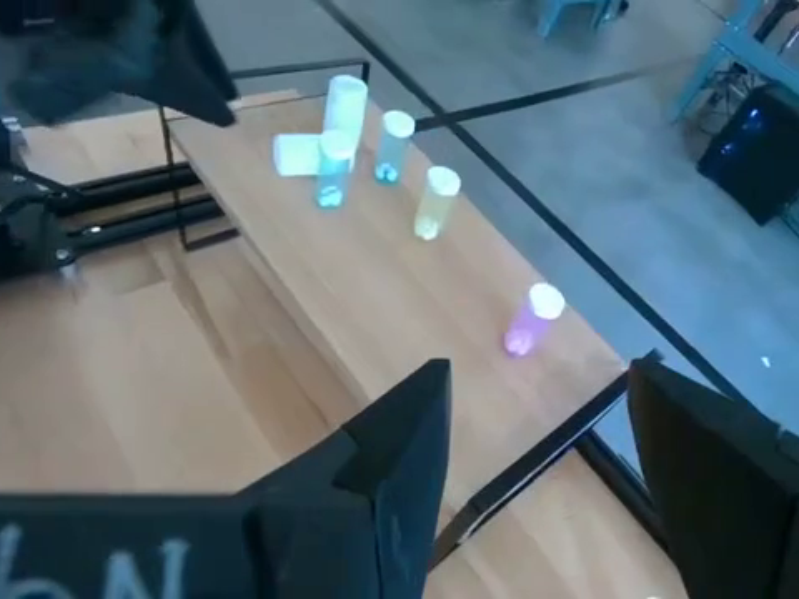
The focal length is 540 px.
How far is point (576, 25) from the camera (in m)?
3.680
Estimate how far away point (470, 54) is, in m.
2.933
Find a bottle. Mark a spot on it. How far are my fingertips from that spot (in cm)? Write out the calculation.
Where the fingertips would meet: pixel (530, 385), depth ~ 10.9 cm
Bottle: pixel (398, 123), depth ~ 44.2 cm
Ahead = object depth - fingertip depth = 44.2 - 10.9 = 33.3 cm
Right of the fingertips ~ -7.7 cm
Down from the fingertips ~ -16.0 cm
Total distance = sqrt(ahead**2 + right**2 + down**2) = sqrt(33.3**2 + (-7.7)**2 + (-16.0)**2) = 37.7 cm
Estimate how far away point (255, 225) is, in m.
0.407
